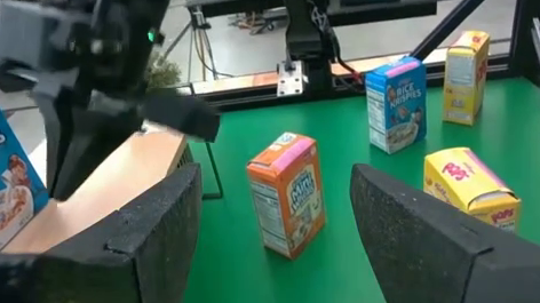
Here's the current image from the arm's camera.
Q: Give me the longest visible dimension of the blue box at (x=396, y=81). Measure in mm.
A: 130 mm
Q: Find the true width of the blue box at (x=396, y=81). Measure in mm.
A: 84 mm
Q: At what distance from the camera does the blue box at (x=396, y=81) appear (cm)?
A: 49 cm
